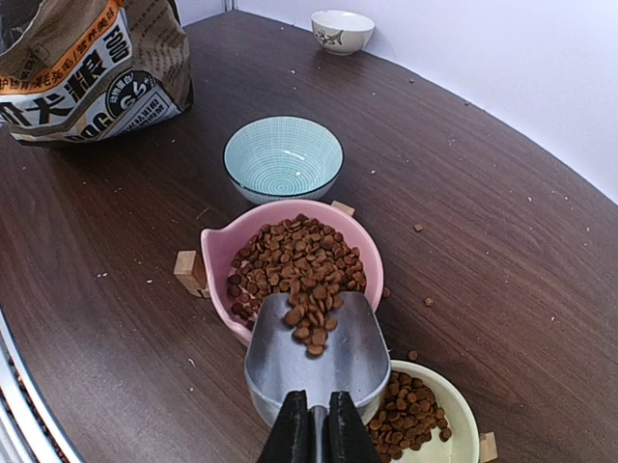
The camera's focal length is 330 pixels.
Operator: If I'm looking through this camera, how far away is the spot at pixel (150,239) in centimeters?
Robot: 29.7 cm
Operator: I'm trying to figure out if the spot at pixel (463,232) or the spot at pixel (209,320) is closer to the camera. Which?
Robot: the spot at pixel (209,320)
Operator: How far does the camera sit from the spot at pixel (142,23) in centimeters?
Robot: 25.9 cm
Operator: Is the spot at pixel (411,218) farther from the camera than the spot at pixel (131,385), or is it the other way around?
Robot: the spot at pixel (411,218)
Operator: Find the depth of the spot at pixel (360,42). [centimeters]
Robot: 51.7 cm
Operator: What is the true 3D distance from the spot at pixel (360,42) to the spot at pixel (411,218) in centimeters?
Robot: 36.9 cm
